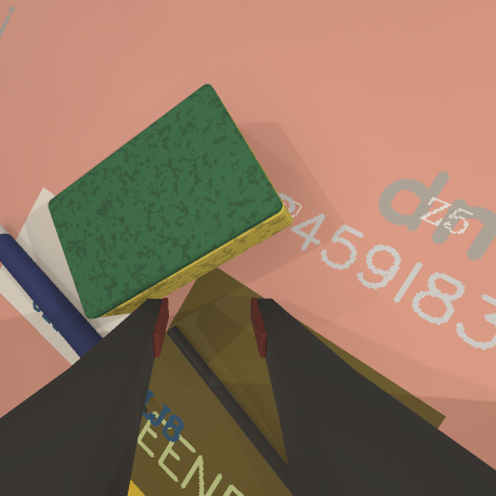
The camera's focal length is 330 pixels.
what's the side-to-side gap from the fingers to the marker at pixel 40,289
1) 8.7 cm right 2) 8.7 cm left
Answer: 2
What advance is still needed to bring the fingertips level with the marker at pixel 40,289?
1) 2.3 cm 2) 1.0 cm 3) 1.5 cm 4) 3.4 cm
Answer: 4
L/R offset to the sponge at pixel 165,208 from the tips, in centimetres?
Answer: 1.7 cm left
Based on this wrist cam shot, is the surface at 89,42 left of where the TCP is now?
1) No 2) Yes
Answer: 2
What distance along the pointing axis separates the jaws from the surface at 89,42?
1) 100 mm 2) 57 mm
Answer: 1
